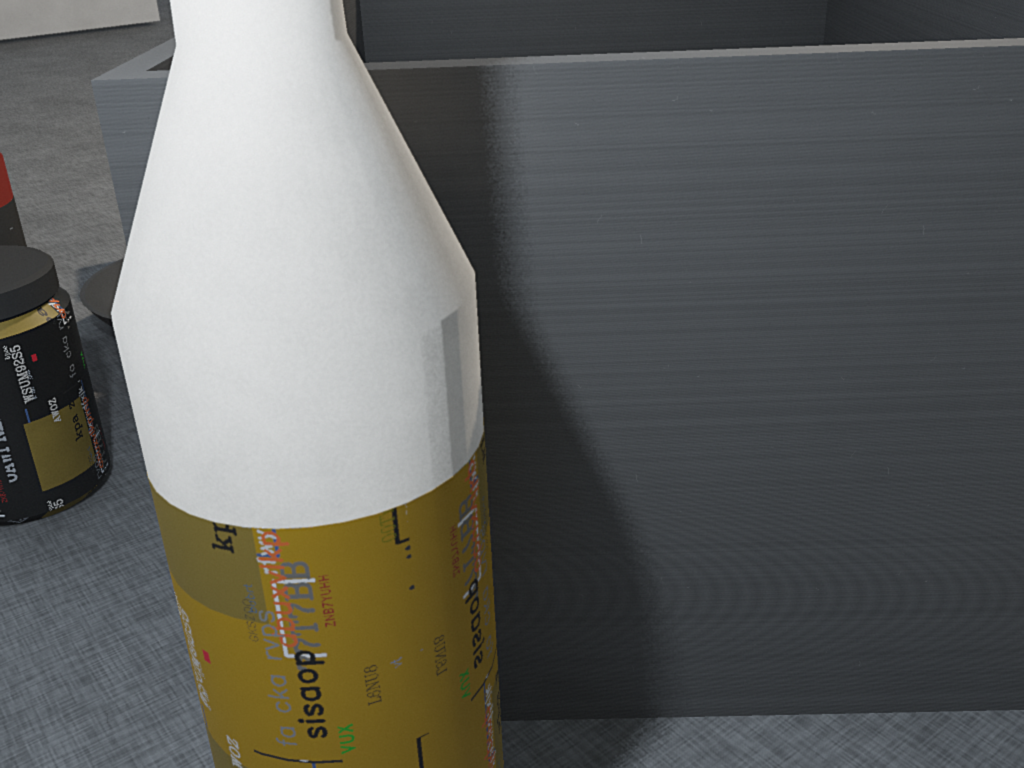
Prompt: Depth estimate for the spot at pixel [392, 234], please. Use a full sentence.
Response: The depth of the spot at pixel [392, 234] is 0.197 m.

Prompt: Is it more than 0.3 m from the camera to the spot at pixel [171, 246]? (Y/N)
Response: N.

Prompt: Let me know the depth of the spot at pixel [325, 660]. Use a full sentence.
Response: The depth of the spot at pixel [325, 660] is 0.220 m.

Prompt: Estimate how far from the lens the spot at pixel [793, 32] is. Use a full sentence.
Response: The spot at pixel [793, 32] lies at roughly 0.627 m from the camera.

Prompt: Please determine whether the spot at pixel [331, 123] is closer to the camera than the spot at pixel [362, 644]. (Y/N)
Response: Y.

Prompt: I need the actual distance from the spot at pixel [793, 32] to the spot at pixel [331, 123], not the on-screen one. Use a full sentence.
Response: The real-world distance between the spot at pixel [793, 32] and the spot at pixel [331, 123] is approximately 0.509 m.

